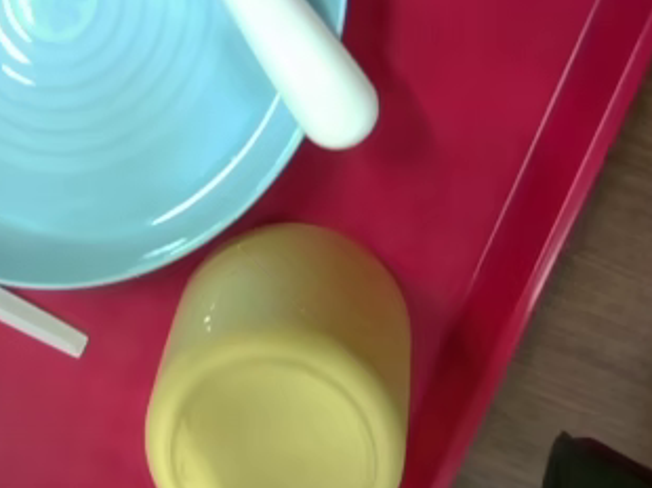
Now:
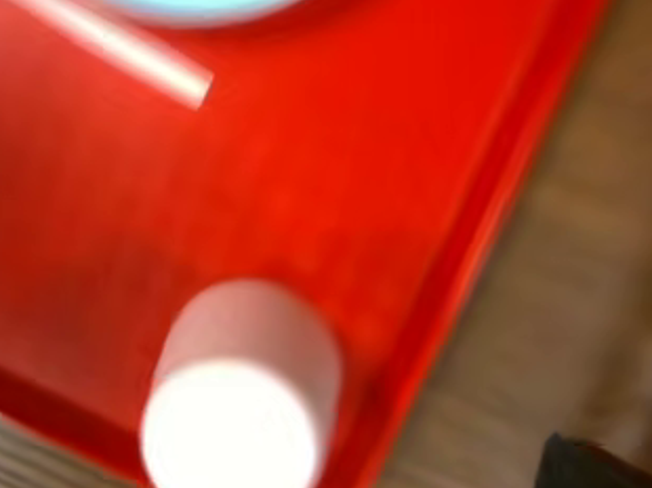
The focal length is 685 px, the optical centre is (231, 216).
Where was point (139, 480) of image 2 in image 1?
out of view
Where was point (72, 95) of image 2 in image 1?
out of view
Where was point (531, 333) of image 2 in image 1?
out of view
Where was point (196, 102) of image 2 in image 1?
[75, 357]
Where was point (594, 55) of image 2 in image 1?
[558, 306]
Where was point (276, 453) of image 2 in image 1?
out of view
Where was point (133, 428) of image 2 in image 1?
out of view
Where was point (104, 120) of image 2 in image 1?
out of view
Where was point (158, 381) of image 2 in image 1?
out of view
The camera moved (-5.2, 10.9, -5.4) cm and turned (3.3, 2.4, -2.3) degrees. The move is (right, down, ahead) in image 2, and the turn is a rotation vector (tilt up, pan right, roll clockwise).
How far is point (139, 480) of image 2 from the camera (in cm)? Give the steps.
In image 1: out of view, so can't triangulate
Depth ≈ 29.4 cm
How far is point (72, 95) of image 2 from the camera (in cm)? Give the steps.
In image 1: out of view, so can't triangulate
Depth ≈ 29.3 cm
